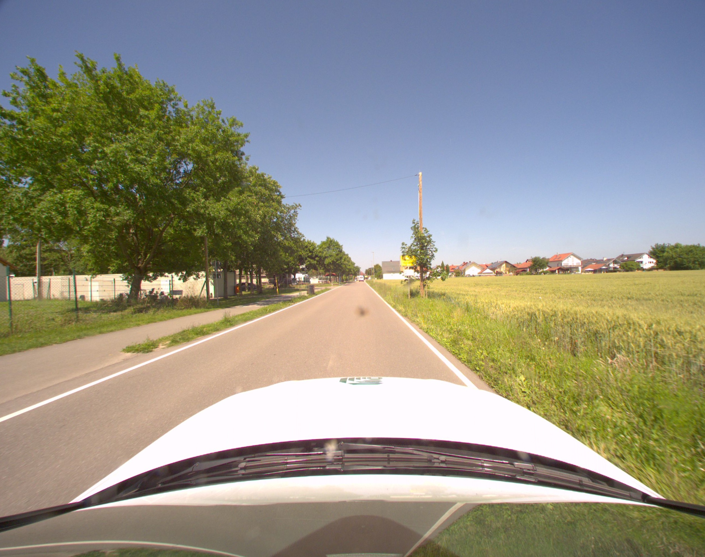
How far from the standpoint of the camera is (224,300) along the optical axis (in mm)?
24311

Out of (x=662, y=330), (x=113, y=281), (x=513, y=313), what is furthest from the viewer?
(x=113, y=281)

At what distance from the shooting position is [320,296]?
23.9 meters

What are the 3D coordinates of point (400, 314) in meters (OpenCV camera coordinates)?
(1.80, 1.54, 11.06)

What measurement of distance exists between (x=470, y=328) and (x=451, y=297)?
580 centimetres

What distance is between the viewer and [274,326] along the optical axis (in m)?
8.69

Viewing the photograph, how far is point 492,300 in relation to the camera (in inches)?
363

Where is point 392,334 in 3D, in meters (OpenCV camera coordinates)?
(0.94, 1.52, 7.09)

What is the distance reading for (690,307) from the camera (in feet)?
26.1

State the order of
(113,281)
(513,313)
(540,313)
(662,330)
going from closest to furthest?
1. (662,330)
2. (540,313)
3. (513,313)
4. (113,281)

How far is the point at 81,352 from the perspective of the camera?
5.87 metres

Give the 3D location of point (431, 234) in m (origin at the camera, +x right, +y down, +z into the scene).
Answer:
(4.16, -2.34, 14.74)

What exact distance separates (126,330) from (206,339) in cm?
349

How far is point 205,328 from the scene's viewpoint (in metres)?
8.15

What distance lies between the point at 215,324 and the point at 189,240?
33.0 ft

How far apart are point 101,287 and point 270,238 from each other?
18.3 meters

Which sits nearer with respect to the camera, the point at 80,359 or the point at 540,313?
the point at 80,359

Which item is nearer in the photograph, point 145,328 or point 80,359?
point 80,359

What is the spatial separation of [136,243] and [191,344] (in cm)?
1417

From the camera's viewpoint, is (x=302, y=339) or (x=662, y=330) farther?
(x=302, y=339)

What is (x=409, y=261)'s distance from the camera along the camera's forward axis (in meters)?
15.2

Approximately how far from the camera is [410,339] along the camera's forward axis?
21.1ft

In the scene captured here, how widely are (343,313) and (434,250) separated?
6.66 m
